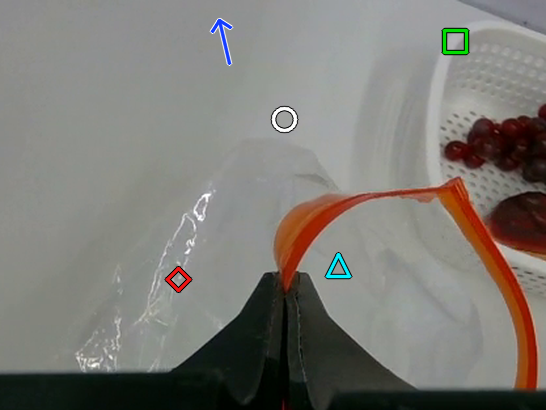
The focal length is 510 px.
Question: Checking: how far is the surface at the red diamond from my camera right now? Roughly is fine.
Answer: It's roughly 15 inches from the lens.

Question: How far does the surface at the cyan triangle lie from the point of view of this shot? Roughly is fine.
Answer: Close to 17 inches.

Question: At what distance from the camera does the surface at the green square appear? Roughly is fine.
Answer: About 17 inches from the camera.

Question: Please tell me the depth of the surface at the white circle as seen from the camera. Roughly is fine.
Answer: I'd estimate 19 inches.

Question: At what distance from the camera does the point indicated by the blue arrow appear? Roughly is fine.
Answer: Depth: 20 inches.

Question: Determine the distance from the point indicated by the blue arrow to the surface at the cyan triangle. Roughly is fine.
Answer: I get 11 inches.

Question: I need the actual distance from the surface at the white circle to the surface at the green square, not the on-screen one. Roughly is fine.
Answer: 6 inches or so.

